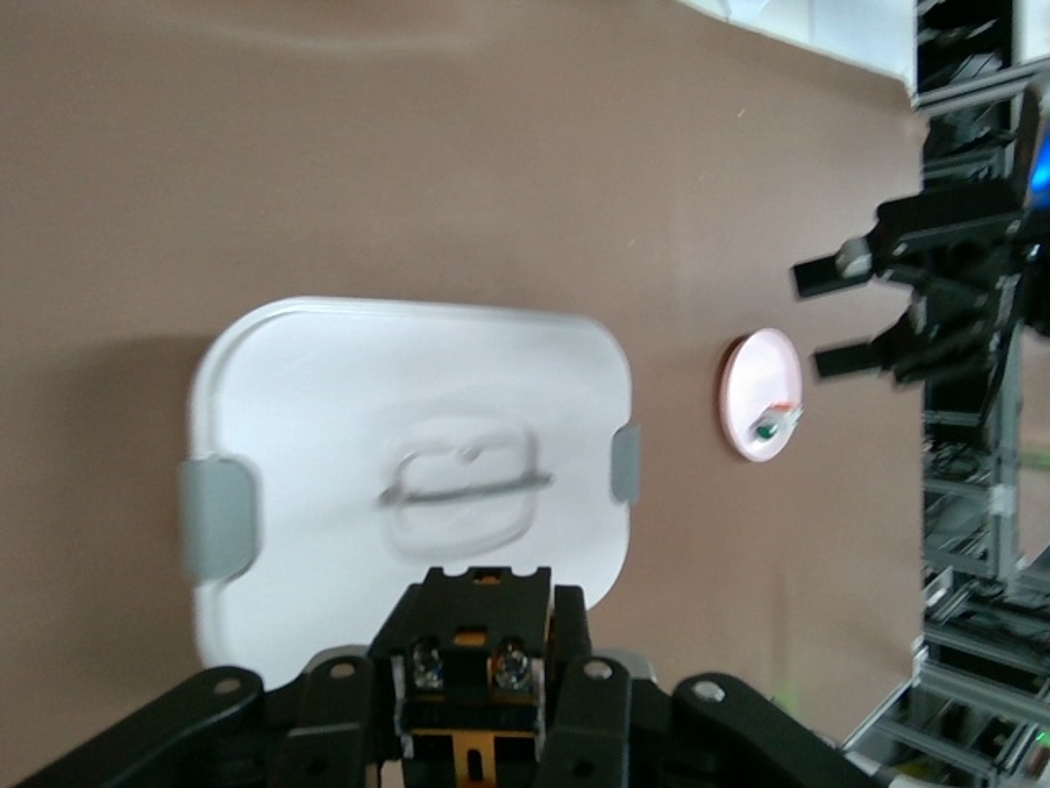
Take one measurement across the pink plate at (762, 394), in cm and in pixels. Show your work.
True size ≈ 18.5 cm
Edge pixels: (761, 330), (761, 460)
Size in pixels = 460 − 330 = 130 px
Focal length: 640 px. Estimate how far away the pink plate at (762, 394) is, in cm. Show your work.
Distance from the camera = focal length × true size / size in pixels = 640 × 18.5 / 130 = 91.1 cm
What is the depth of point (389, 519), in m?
0.394
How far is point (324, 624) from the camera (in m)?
0.371
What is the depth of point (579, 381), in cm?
48.9
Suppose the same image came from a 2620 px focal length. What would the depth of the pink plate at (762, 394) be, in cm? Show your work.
Distance from the camera = focal length × true size / size in pixels = 2620 × 18.5 / 130 = 372.8 cm
